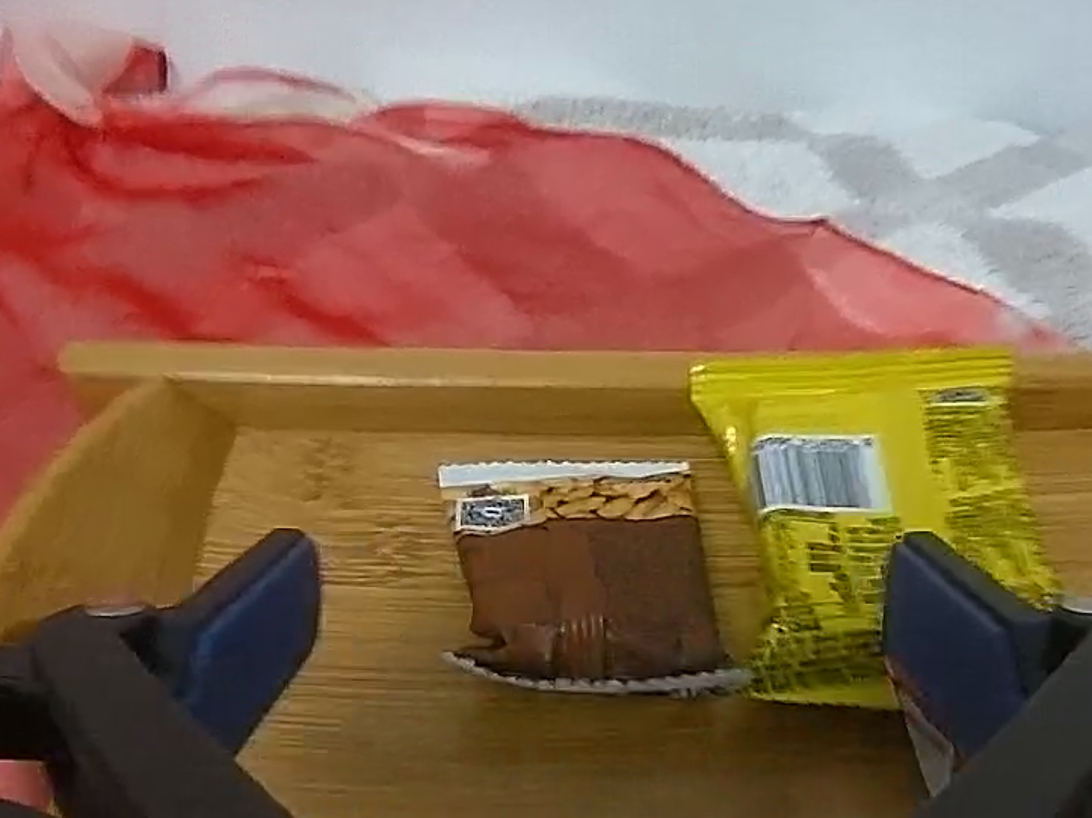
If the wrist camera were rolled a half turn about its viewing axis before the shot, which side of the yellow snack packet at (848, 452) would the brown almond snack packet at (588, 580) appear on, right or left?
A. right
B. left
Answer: A.
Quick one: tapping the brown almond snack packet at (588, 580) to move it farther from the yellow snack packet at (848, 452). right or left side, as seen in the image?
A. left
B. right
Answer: B.
